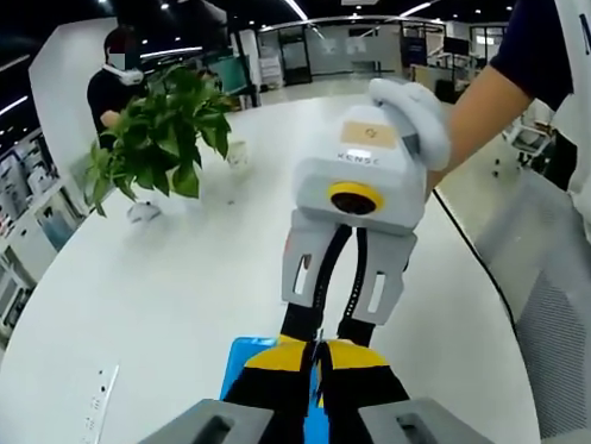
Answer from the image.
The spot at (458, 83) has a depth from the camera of 380.7 cm.
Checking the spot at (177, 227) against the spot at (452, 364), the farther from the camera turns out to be the spot at (177, 227).
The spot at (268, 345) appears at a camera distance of 24.4 cm.
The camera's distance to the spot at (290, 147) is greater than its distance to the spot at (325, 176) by 69.9 cm.
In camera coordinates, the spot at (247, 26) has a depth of 496.8 cm.
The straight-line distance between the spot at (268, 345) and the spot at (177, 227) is 40.8 cm.
